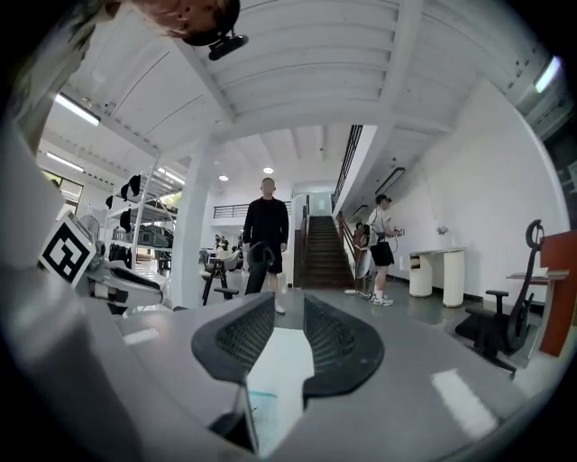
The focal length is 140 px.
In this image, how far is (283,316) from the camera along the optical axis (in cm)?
149.9

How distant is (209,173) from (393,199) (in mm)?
4042

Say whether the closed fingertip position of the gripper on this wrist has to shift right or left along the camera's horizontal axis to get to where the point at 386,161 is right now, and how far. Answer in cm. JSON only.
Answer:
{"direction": "right", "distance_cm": 195.4}

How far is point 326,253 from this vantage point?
3755mm

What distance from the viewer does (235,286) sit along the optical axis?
262.5 centimetres

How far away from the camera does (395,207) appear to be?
9.780 feet

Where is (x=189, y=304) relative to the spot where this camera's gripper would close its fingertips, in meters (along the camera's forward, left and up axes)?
(1.104, 1.170, -0.834)

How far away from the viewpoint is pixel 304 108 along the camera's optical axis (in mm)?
1335

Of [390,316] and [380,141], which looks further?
[380,141]

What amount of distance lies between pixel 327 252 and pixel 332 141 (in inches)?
118.54

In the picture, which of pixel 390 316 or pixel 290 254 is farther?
pixel 290 254

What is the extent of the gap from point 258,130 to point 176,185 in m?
1.319

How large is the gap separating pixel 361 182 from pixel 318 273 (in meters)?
2.387

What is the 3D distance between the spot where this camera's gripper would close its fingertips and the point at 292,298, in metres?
2.406

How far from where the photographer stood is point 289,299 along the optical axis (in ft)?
7.055

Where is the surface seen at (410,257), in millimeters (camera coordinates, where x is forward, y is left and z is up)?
(1889, -2063, -528)

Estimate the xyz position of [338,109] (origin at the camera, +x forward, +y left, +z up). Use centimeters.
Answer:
(125.9, -54.8, 139.6)

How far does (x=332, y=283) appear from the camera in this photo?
9.674 ft

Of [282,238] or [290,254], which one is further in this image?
[290,254]

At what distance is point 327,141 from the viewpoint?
3.085 m

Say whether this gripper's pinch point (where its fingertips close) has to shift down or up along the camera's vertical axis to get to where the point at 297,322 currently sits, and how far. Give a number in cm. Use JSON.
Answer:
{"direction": "down", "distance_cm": 102.2}

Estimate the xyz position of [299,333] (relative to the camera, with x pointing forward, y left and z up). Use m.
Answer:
(0.432, -0.028, -0.398)

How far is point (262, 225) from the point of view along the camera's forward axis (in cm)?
155.2

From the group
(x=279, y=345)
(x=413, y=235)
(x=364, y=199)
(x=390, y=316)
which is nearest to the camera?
(x=279, y=345)

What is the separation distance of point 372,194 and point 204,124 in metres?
4.285

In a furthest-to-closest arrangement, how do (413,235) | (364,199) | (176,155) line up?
(364,199) → (413,235) → (176,155)

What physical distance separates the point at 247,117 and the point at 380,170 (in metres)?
2.801
